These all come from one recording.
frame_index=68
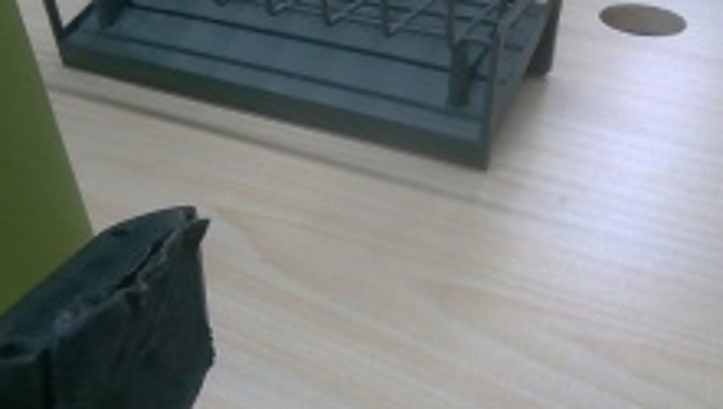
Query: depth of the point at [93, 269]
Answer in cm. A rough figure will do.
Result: Approx. 8 centimeters
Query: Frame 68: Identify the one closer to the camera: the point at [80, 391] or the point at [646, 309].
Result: The point at [80, 391]
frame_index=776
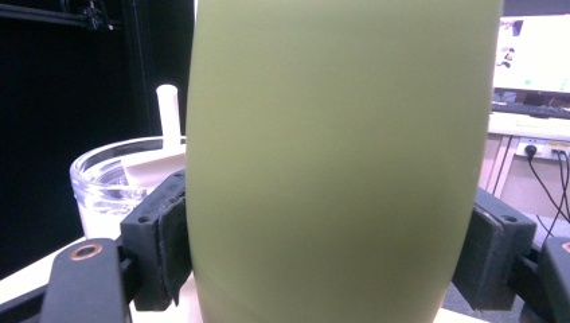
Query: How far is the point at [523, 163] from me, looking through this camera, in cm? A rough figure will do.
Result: Approx. 123 centimeters
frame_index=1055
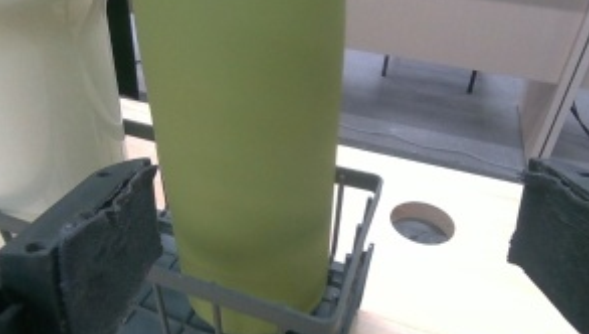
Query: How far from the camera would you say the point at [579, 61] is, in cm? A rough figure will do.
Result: Approx. 130 centimeters
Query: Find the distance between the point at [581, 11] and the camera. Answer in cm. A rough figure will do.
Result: Approx. 123 centimeters
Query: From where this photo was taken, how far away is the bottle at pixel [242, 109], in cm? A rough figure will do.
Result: Approx. 13 centimeters
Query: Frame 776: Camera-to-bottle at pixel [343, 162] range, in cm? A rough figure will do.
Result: Approx. 5 centimeters
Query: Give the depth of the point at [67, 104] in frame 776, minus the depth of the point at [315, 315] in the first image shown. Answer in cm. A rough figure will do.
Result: 91 centimeters
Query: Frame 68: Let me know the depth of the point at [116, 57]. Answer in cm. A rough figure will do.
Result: Approx. 35 centimeters
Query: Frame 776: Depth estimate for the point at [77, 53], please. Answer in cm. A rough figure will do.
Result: Approx. 113 centimeters
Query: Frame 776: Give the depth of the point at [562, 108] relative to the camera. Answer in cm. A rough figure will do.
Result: Approx. 140 centimeters
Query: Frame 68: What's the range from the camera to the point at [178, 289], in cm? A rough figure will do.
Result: Approx. 9 centimeters
